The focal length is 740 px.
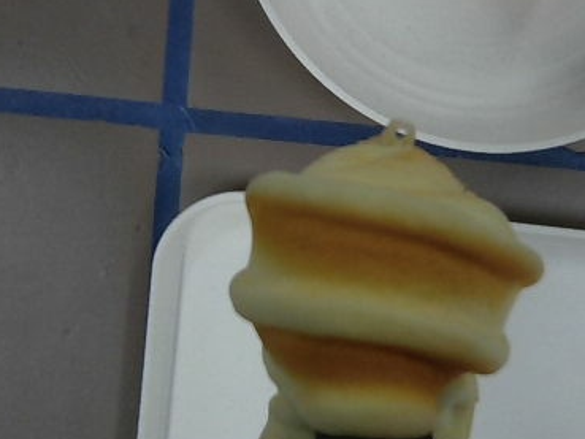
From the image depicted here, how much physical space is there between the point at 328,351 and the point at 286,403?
0.01 metres

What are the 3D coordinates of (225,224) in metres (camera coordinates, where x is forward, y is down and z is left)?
(0.301, 0.002, 0.027)

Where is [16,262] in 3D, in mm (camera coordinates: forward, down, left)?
(305, 17, 112)

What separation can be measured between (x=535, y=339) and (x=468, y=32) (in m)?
0.13

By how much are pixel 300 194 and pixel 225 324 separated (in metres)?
0.18

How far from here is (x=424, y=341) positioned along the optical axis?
0.450 feet

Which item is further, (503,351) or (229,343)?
(229,343)

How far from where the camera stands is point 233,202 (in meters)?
0.30

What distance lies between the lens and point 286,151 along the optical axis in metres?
0.30

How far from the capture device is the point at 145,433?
12.31 inches

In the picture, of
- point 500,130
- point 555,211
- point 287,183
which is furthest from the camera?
point 555,211

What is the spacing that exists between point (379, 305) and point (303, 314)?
0.01m

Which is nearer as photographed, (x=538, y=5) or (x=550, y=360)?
(x=538, y=5)

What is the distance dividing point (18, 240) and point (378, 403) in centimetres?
21.2

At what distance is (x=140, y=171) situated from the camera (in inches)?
11.73

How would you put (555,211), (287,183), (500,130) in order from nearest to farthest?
(287,183), (500,130), (555,211)

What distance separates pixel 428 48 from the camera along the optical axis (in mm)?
285

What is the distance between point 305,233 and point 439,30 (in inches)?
6.76

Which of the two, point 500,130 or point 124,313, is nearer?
point 500,130

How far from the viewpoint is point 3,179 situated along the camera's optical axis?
29.8cm

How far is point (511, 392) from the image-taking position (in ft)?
1.04

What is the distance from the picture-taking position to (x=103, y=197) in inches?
11.80

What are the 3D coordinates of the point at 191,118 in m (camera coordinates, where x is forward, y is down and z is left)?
(0.294, -0.041, 0.041)
